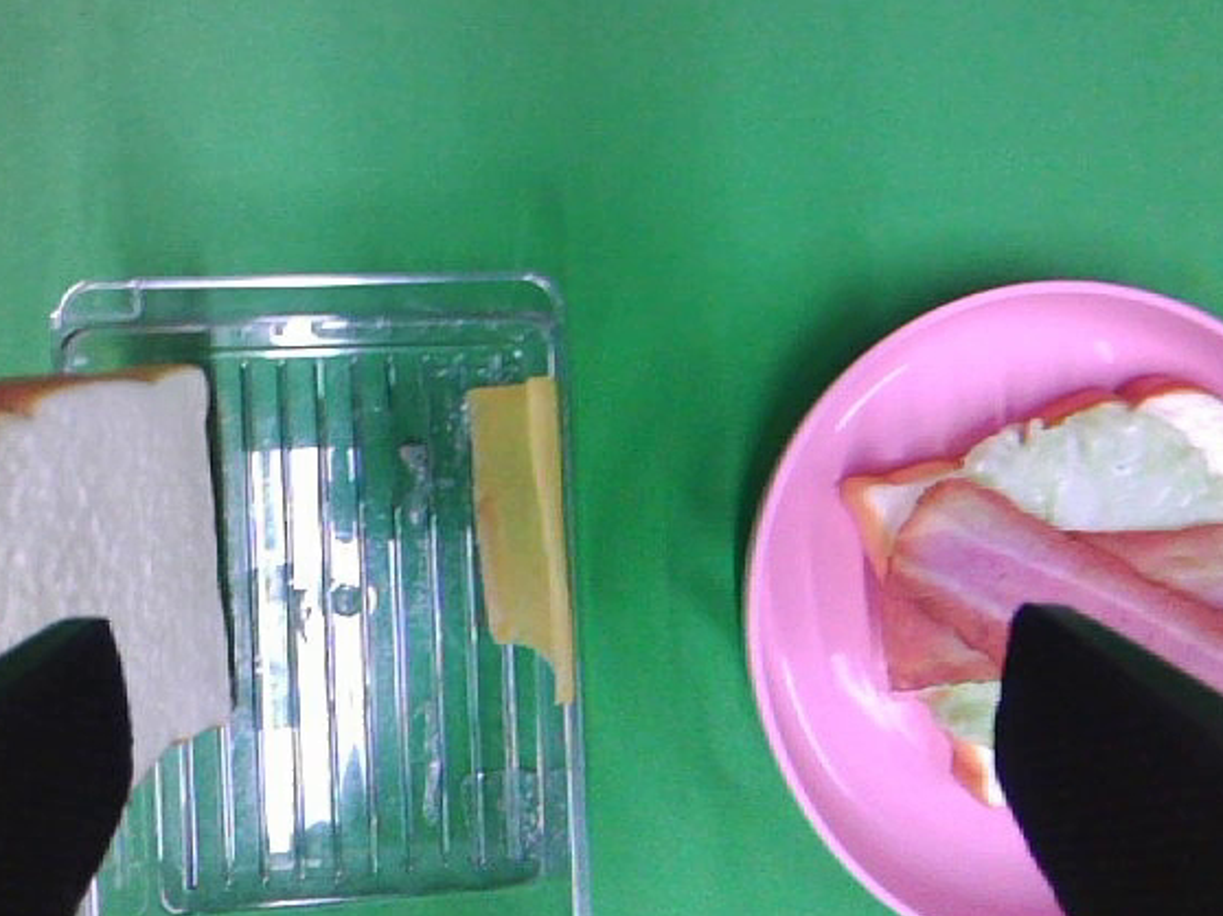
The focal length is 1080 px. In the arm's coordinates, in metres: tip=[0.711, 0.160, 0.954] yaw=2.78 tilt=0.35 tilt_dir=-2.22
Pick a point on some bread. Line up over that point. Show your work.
Bread: at (33, 505)
Going straight down, the gripper lands at: (477, 482)
Offset right in the image ~ -0.097 m
Offset up in the image ~ 0.005 m, after correcting for the viewing angle (in raw pixels, the point is below the landing spot)
Image right, in the arm's axes = (cos(yaw), sin(yaw)) = (cos(2.78), sin(2.78)) = (-0.935, 0.354)
Image up, in the arm's axes = (-sin(yaw), cos(yaw)) = (-0.354, -0.935)
Move = offset right * image right + offset up * image up = -0.097 * (-0.935, 0.354) + 0.005 * (-0.354, -0.935) = (0.089, -0.039) m
Target = tip + move = (0.711, 0.160) + (0.089, -0.039) = (0.800, 0.121) m
Distance to move = sqrt(0.089**2 + (-0.039)**2) = 0.097 m
Lined up already (within 0.02 m)? 0.097 >= 0.02, so no
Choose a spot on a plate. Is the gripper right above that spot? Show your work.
Plate: at (978, 362)
Going straight down, the gripper lands at: (477, 482)
Offset right in the image ~ 0.160 m
Offset up in the image ~ 0.039 m
Image right, in the arm's axes = (cos(yaw), sin(yaw)) = (cos(2.78), sin(2.78)) = (-0.935, 0.354)
Image up, in the arm's axes = (-sin(yaw), cos(yaw)) = (-0.354, -0.935)
Move = offset right * image right + offset up * image up = 0.160 * (-0.935, 0.354) + 0.039 * (-0.354, -0.935) = (-0.163, 0.020) m
Target = tip + move = (0.711, 0.160) + (-0.163, 0.020) = (0.548, 0.180) m
Distance to move = sqrt((-0.163)**2 + 0.020**2) = 0.164 m
Lined up (within 0.02 m)? 0.164 >= 0.02, so no
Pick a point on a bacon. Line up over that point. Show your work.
Bacon: at (974, 559)
Going straight down, the gripper lands at: (477, 482)
Offset right in the image ~ 0.147 m
Offset up in the image ~ -0.020 m
Image right, in the arm's axes = (cos(yaw), sin(yaw)) = (cos(2.78), sin(2.78)) = (-0.935, 0.354)
Image up, in the arm's axes = (-sin(yaw), cos(yaw)) = (-0.354, -0.935)
Move = offset right * image right + offset up * image up = 0.147 * (-0.935, 0.354) + (-0.020) * (-0.354, -0.935) = (-0.130, 0.071) m
Target = tip + move = (0.711, 0.160) + (-0.130, 0.071) = (0.581, 0.231) m
Distance to move = sqrt((-0.130)**2 + 0.071**2) = 0.148 m
Lined up already (within 0.02 m)? 0.148 >= 0.02, so no
